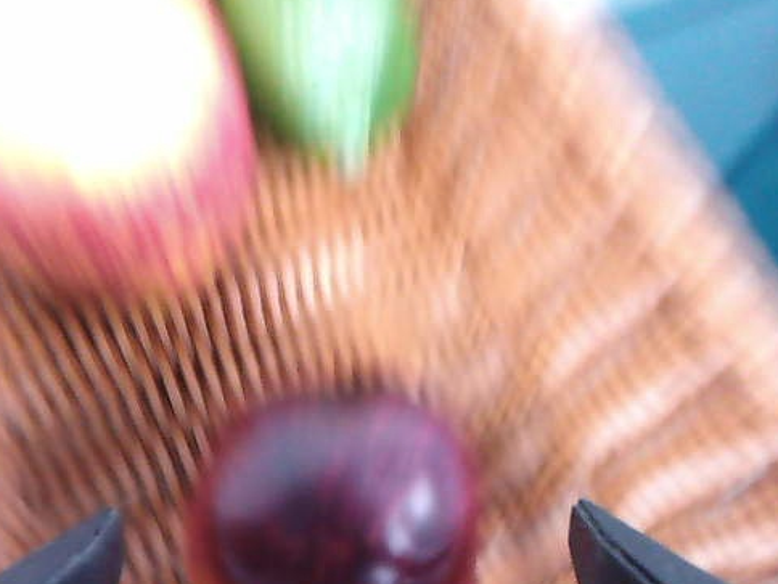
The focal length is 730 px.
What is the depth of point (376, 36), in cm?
18.2
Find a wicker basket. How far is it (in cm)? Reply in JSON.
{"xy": [532, 269], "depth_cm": 19.1}
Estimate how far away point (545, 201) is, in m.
0.183
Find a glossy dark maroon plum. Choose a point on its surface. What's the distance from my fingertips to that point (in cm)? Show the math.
Where the fingertips would meet: at (355, 525), depth ≈ 12.3 cm
Glossy dark maroon plum: at (331, 518), depth ≈ 13.0 cm
Ahead = object depth - fingertip depth = 13.0 - 12.3 = 0.7 cm
Right of the fingertips ≈ -0.4 cm
Down from the fingertips ≈ 0.0 cm
Distance = √(ahead² + right² + down²) = √(0.7² + (-0.4)² + 0.0²) = 0.8 cm
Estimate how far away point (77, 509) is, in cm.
18.8
